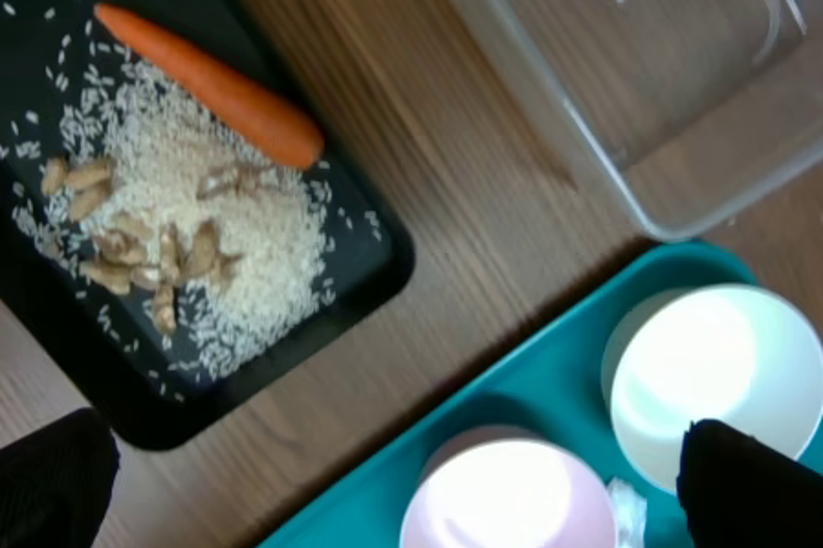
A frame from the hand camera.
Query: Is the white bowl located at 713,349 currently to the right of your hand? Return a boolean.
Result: True
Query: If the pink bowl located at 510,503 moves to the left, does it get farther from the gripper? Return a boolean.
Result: False
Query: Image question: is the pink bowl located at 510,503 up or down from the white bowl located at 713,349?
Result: down
